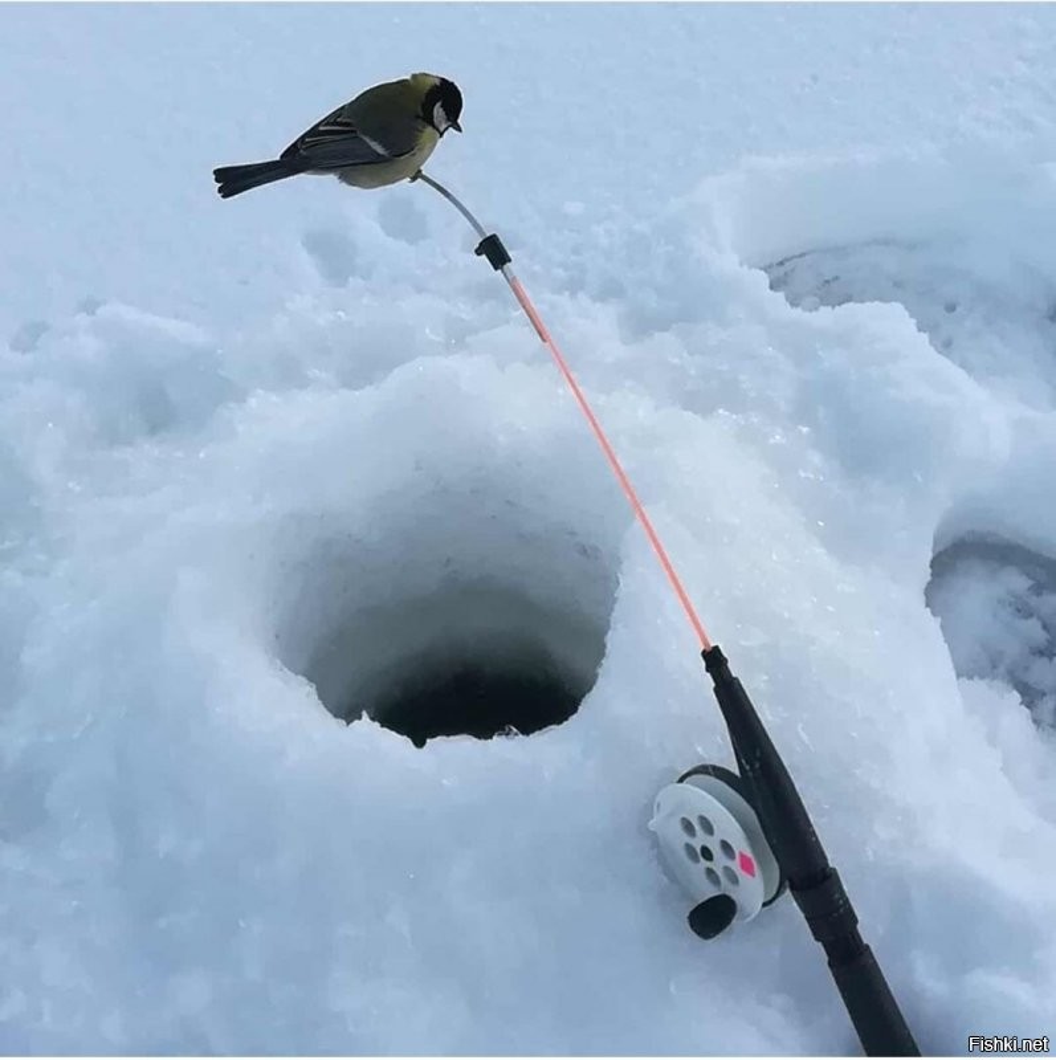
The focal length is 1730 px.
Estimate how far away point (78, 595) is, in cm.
77.3
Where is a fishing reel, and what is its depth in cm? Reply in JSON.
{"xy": [716, 848], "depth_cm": 66.3}
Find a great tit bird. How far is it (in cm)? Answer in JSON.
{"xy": [365, 138], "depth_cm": 81.7}
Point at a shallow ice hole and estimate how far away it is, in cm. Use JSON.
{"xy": [452, 623], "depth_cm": 91.3}
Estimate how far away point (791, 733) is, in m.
0.704
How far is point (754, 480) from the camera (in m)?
0.799
